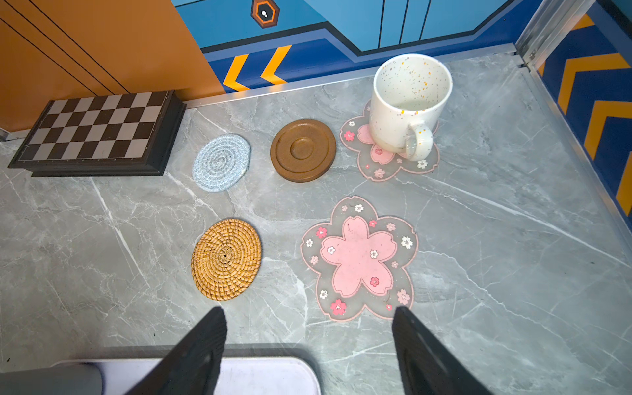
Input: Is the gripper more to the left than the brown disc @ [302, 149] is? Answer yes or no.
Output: no
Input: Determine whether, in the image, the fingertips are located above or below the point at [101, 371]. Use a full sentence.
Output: The fingertips appear above the point at [101, 371] in the image.
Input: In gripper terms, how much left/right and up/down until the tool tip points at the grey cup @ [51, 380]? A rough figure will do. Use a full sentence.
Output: To line the gripper up with the grey cup @ [51, 380], it should move 29 centimetres left and 20 centimetres down.
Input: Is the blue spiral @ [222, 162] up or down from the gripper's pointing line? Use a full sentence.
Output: In the gripper's own frame, pointing straight at the blue spiral @ [222, 162] requires the gripper to move down.
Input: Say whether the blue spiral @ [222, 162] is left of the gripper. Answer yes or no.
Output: yes
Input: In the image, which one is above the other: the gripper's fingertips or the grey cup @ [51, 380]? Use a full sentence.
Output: In the image, the gripper's fingertips are above the grey cup @ [51, 380].
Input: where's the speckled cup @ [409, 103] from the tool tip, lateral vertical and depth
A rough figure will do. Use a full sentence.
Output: The end effector reaches the speckled cup @ [409, 103] with its fingertips after moving 15 centimetres right, 5 centimetres up and 30 centimetres forward.
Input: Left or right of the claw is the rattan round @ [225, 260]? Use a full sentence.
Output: Compared with the jaws, the rattan round @ [225, 260] is off to the left.
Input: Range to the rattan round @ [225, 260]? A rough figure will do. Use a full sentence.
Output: Seen from the camera, the rattan round @ [225, 260] lies at a depth of 32 centimetres.
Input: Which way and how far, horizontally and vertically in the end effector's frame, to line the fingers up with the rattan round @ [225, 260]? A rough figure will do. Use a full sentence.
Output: The alignment correction needed for the rattan round @ [225, 260] in the gripper's frame is 12 centimetres left and 14 centimetres down.
